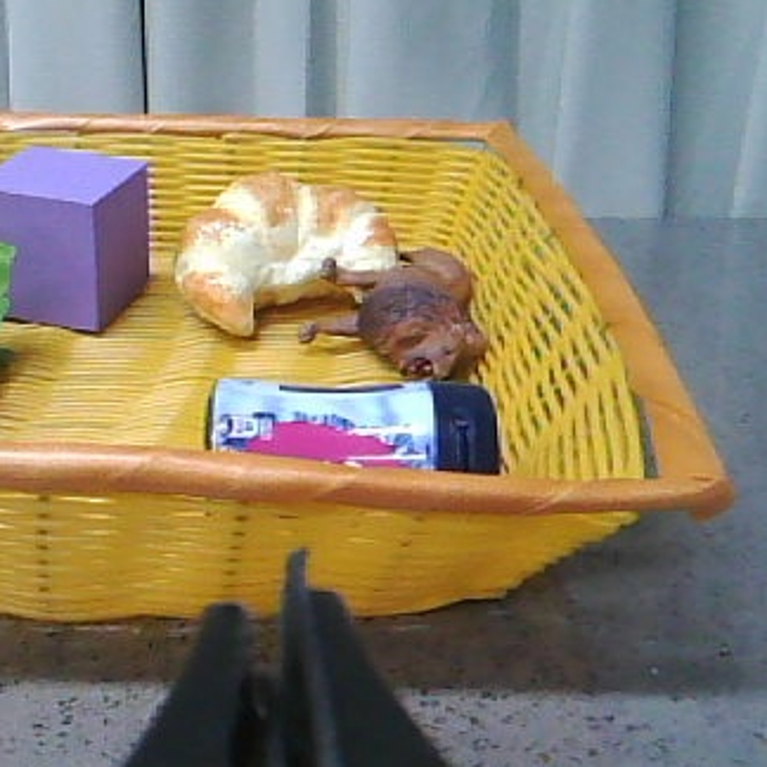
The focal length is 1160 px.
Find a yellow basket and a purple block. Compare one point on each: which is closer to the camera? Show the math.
Yellow basket: at (74, 503), depth ≈ 26.3 cm
Purple block: at (67, 207), depth ≈ 47.9 cm
Compare the depths: 26.3 < 47.9
Closer: yellow basket
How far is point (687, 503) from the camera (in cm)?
25.4
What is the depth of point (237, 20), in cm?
74.0
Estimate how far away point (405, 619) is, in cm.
31.4
